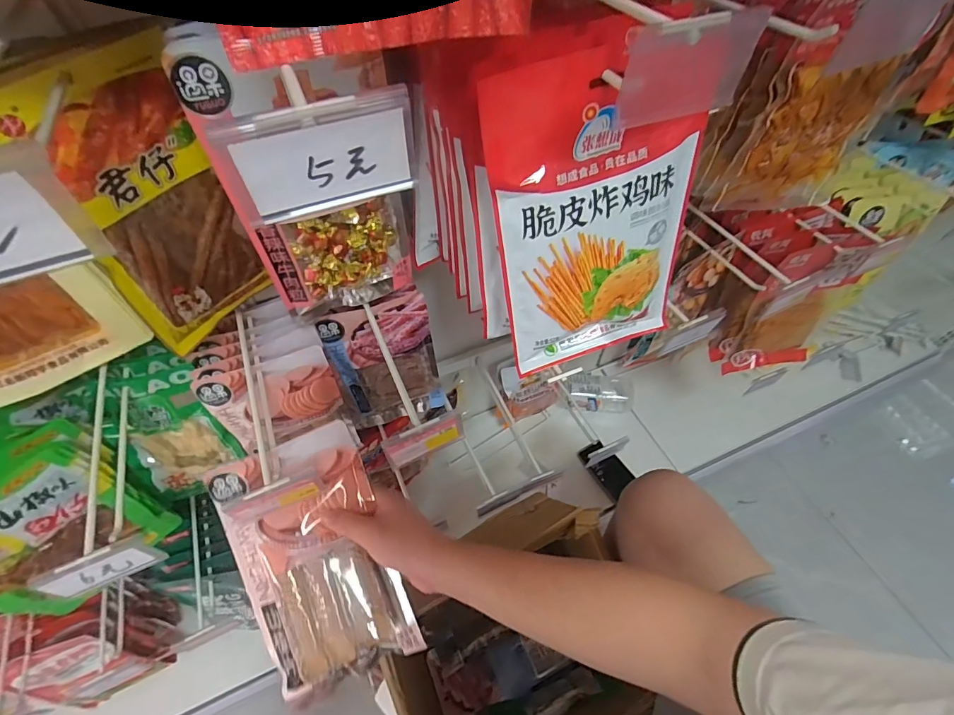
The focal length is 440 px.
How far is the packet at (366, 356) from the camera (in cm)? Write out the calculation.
Edges: (389, 294), (426, 419)
Actual size ≈ 19.8 cm
Size in pixels = √((426 − 389)² + (419 − 294)²) = 130 px
Depth = focal length × actual size ÷ size in pixels = 440 × 19.8 ÷ 130 = 67.0 cm
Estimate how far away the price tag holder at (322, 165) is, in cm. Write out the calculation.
Edges: (221, 179), (412, 138)
Actual size ≈ 8.6 cm
Size in pixels = √((412 − 221)² + (179 − 138)²) = 195 px
Depth = focal length × actual size ÷ size in pixels = 440 × 8.6 ÷ 195 = 19.4 cm
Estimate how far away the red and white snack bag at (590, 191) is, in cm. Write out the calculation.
Edges: (590, 47), (590, 353)
Actual size ≈ 25.4 cm
Size in pixels = 353 − 47 = 306 px
Depth = focal length × actual size ÷ size in pixels = 440 × 25.4 ÷ 306 = 36.5 cm
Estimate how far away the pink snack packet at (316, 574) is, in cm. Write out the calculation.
Edges: (276, 447), (357, 665)
Actual size ≈ 24.1 cm
Size in pixels = √((357 − 276)² + (665 − 447)²) = 233 px
Depth = focal length × actual size ÷ size in pixels = 440 × 24.1 ÷ 233 = 45.5 cm
